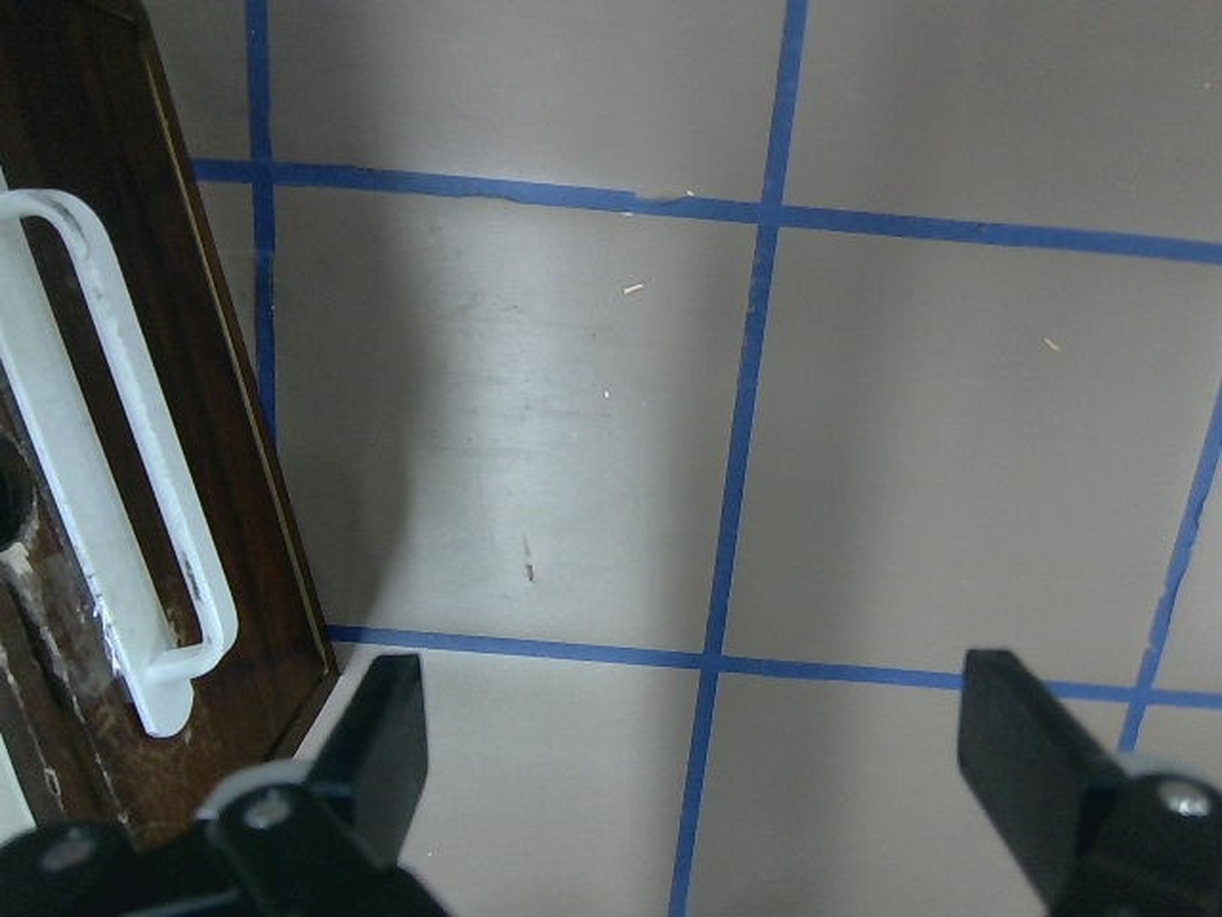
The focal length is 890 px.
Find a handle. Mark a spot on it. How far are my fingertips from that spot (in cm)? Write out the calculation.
Where the fingertips would meet: at (690, 672), depth ≈ 15.9 cm
Handle: at (159, 669), depth ≈ 30.3 cm
Ahead = object depth - fingertip depth = 30.3 - 15.9 = 14.4 cm
Right of the fingertips ≈ -17.0 cm
Down from the fingertips ≈ 3.4 cm
Distance = sqrt(ahead^2 + right^2 + down^2) = sqrt(14.4^2 + (-17.0)^2 + 3.4^2) = 22.5 cm
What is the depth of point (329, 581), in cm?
46.7
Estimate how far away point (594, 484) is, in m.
0.453
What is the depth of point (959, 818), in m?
0.510
